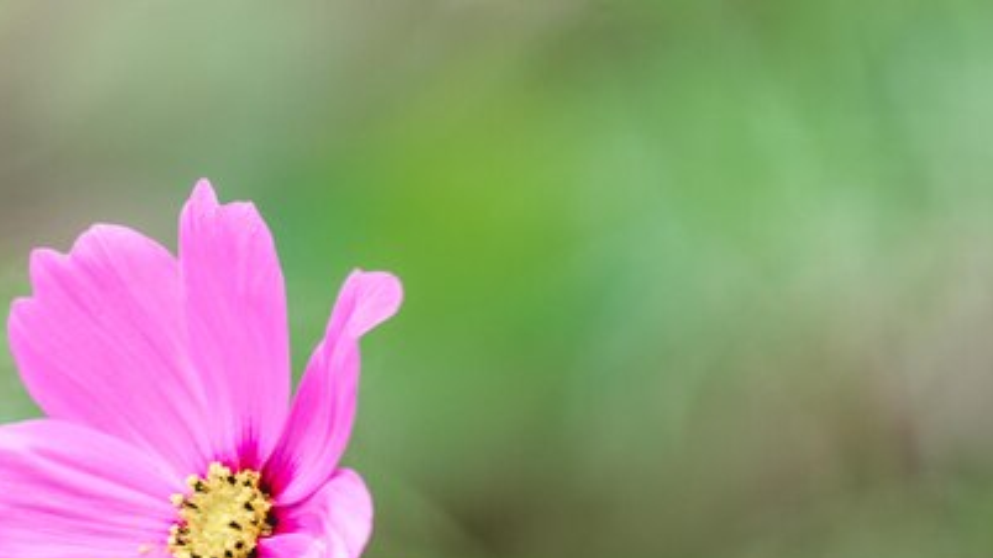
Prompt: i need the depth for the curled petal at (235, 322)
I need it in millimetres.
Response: 400 millimetres.

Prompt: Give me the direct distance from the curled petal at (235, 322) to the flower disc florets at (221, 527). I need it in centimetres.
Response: 2.8 centimetres.

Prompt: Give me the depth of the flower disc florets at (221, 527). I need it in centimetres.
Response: 41.7 centimetres.

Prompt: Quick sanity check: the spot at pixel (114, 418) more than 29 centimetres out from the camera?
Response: Yes.

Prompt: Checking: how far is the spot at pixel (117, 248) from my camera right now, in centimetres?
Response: 40.5 centimetres.

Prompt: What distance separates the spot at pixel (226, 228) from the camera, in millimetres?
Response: 395 millimetres.

